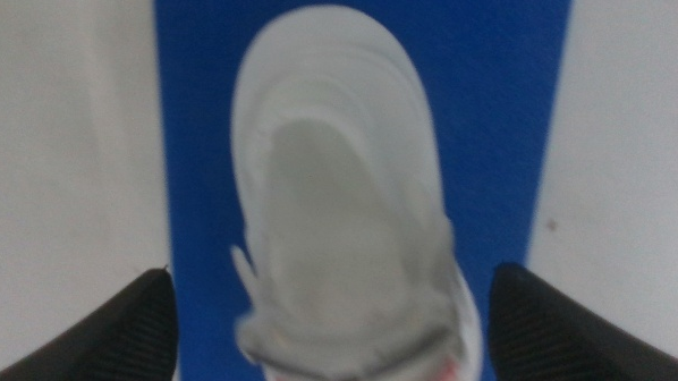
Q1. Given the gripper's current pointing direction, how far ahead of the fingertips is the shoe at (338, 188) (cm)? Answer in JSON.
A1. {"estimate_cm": 3}

